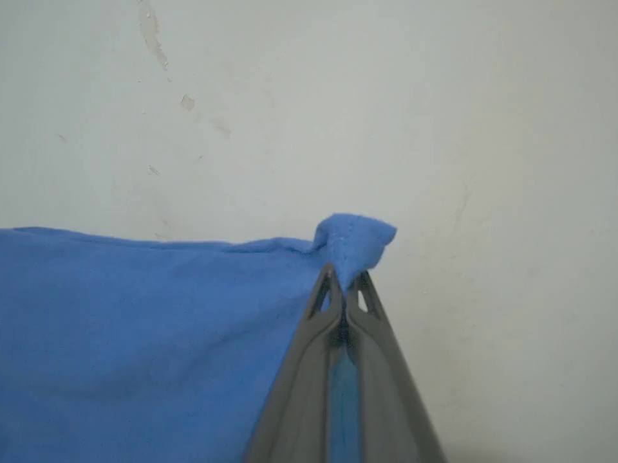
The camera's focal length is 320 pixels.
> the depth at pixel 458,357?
The depth is 47.5 cm.
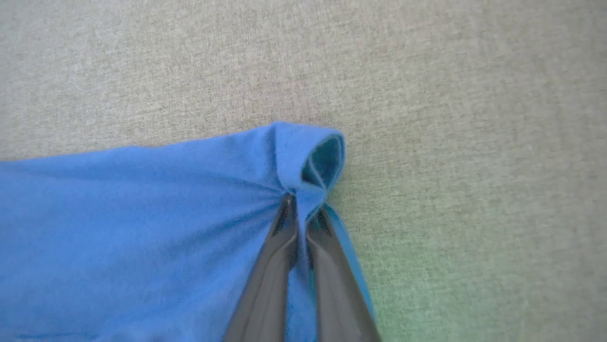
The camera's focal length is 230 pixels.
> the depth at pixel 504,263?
The depth is 8.9 cm.
